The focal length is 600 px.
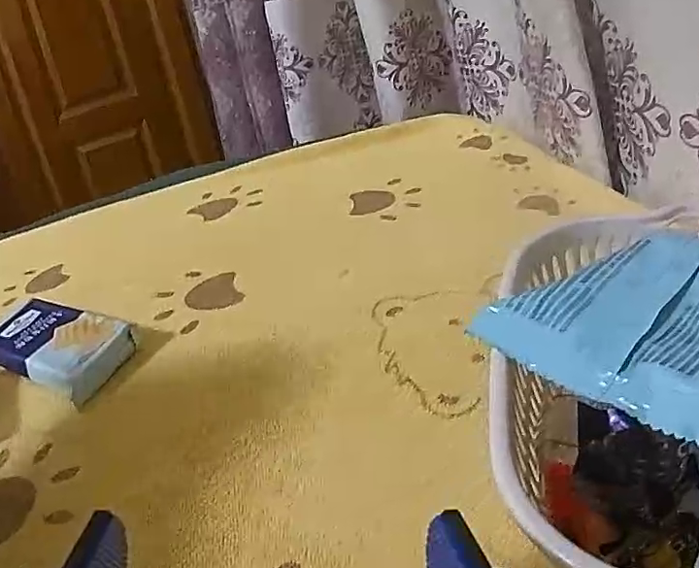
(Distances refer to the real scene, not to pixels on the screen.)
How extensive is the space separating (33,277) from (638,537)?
460 mm

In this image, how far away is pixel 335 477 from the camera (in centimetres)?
22.5

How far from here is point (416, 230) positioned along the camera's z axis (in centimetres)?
39.3

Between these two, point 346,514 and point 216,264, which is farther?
point 216,264

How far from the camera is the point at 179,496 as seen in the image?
22.5 centimetres

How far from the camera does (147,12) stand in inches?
45.45

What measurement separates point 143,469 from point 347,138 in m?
0.395

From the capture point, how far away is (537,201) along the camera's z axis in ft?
1.340

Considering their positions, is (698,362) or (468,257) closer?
(698,362)

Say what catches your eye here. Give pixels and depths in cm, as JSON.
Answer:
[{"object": "light blue packet", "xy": [648, 339], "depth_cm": 14.2}, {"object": "white basket", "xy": [550, 542], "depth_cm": 11.0}]

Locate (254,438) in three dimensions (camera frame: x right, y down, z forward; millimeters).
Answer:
(-41, 67, 249)

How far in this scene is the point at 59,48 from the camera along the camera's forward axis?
1133 mm

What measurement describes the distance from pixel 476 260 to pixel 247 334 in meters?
0.142

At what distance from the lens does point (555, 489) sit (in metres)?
0.131

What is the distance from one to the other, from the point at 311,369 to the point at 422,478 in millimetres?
88

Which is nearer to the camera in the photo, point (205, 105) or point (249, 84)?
point (249, 84)

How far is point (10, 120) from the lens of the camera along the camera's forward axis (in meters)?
1.168

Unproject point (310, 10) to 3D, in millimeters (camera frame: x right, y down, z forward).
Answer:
(-42, -365, 732)
